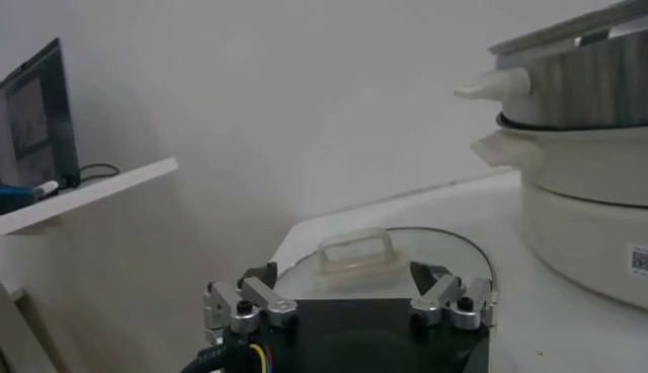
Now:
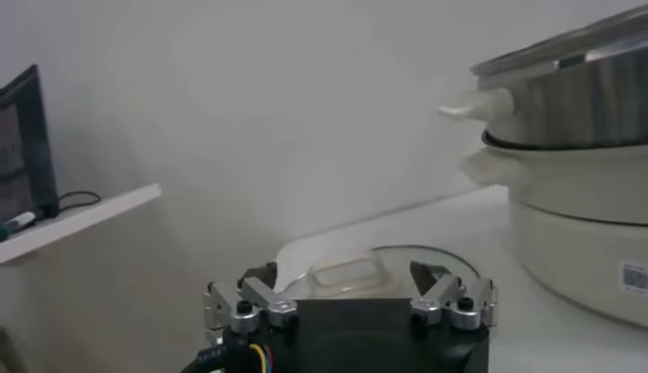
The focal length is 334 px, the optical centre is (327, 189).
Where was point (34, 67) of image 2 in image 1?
[57, 41]
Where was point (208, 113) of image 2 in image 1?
[223, 90]
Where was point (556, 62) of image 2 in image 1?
[578, 39]
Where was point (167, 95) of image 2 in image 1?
[184, 71]
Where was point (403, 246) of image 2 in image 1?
[414, 228]
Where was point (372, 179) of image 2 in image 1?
[384, 161]
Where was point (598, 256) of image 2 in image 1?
[608, 240]
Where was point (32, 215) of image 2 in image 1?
[56, 184]
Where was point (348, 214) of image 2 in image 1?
[360, 195]
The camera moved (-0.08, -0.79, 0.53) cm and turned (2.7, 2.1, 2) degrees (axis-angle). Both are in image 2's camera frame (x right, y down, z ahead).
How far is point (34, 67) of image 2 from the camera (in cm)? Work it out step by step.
Same point in image 1: (57, 41)
Lens distortion: small
Corrected for the turn = (57, 41) rotated by (-2.7, -2.1, -2) degrees = (37, 65)
Parallax in x = 37 - 34 = 3 px, too small to triangulate
Depth by eye ≈ 58.5 cm
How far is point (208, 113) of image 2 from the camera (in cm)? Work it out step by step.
Same point in image 1: (223, 90)
Lens distortion: small
Corrected for the turn = (223, 90) rotated by (-2.7, -2.1, -2) degrees = (208, 110)
Parallax in y = 110 - 113 = -3 px, too small to triangulate
Depth by eye ≈ 66.2 cm
